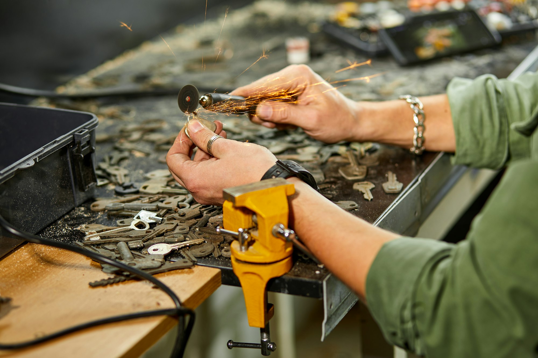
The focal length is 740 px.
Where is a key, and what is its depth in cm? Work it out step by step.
Pixel: (120, 229)
Opposite edges: (84, 238), (148, 223)
Size in pixels = sqrt((148 - 84)**2 + (238 - 223)**2) = 66 px
Actual size ~ 6.9 cm
Depth = focal length * actual size / size in pixels = 740 * 6.9 / 66 = 77.4 cm
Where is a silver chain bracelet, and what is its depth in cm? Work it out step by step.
Pixel: (417, 123)
Opposite edges: (413, 96), (420, 154)
Size in pixels = sqrt((420 - 413)**2 + (154 - 96)**2) = 58 px
Actual size ~ 7.3 cm
Depth = focal length * actual size / size in pixels = 740 * 7.3 / 58 = 93.1 cm
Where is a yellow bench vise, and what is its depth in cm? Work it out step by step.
Pixel: (258, 247)
Opposite edges: (260, 181), (262, 353)
Size in pixels = sqrt((262 - 260)**2 + (353 - 181)**2) = 172 px
Actual size ~ 15.5 cm
Depth = focal length * actual size / size in pixels = 740 * 15.5 / 172 = 66.7 cm
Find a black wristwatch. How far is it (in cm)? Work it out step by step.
Pixel: (290, 172)
Opposite edges: (269, 167), (314, 179)
Size in pixels = sqrt((314 - 269)**2 + (179 - 167)**2) = 47 px
Actual size ~ 4.6 cm
Depth = focal length * actual size / size in pixels = 740 * 4.6 / 47 = 72.4 cm
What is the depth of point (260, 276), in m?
0.666
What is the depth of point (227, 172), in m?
0.734
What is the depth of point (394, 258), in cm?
62.0
